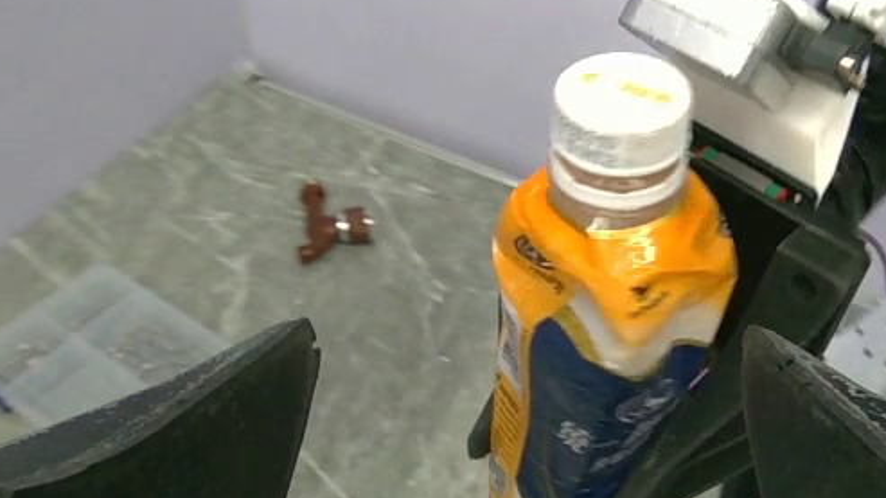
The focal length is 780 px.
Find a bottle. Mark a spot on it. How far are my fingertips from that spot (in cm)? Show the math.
Where the fingertips would meet: pixel (526, 342), depth ≈ 14.9 cm
Bottle: pixel (608, 337), depth ≈ 18.4 cm
Ahead = object depth − fingertip depth = 18.4 − 14.9 = 3.5 cm
Right of the fingertips ≈ 1.8 cm
Down from the fingertips ≈ 0.3 cm
Distance = √(ahead² + right² + down²) = √(3.5² + 1.8² + 0.3²) = 3.9 cm
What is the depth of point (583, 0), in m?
0.81
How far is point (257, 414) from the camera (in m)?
0.12
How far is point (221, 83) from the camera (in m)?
0.95
